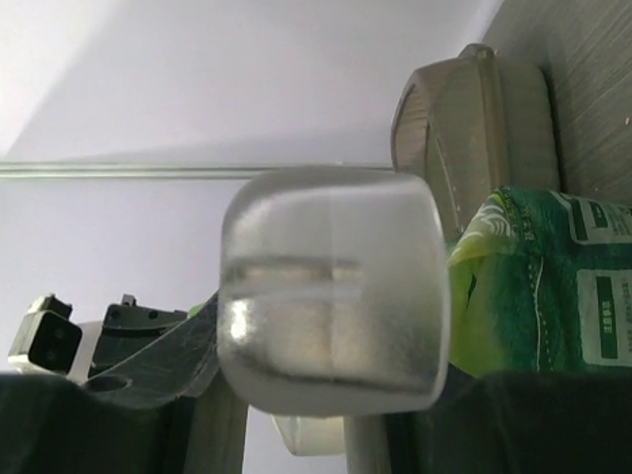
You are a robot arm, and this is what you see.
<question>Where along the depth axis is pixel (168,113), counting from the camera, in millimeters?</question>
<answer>964 mm</answer>
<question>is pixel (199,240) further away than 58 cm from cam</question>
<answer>Yes</answer>
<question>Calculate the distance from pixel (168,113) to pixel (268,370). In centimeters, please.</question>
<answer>97.4 cm</answer>
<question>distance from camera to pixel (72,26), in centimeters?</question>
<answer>71.4 cm</answer>
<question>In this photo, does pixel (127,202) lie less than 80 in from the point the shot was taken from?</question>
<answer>Yes</answer>
